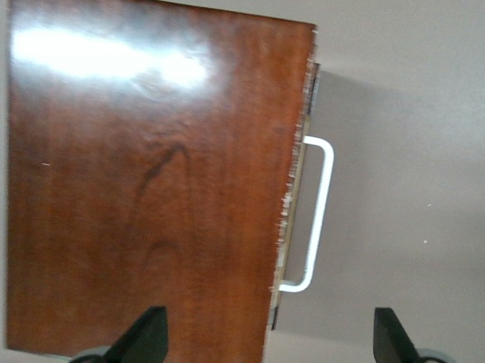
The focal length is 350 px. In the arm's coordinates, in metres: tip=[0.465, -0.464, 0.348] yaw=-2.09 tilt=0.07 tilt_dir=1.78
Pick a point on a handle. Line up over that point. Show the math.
Handle: at (324, 174)
Going straight down, the gripper lands at: (298, 201)
Error right in the image ≈ 0.033 m
Error up in the image ≈ 0.052 m
Image right, in the arm's axes = (cos(yaw), sin(yaw)) = (cos(-2.09), sin(-2.09)) = (-0.496, -0.868)
Image up, in the arm's axes = (-sin(yaw), cos(yaw)) = (0.868, -0.496)
Move = error right × image right + error up × image up = 0.033 × (-0.496, -0.868) + 0.052 × (0.868, -0.496) = (0.029, -0.054) m
Goal = tip + move = (0.465, -0.464) + (0.029, -0.054) = (0.494, -0.518) m
Length of the move = √(0.029² + (-0.054)²) = 0.061 m
Lined up before moving (within 0.02 m)? 0.061 ≥ 0.02, so no
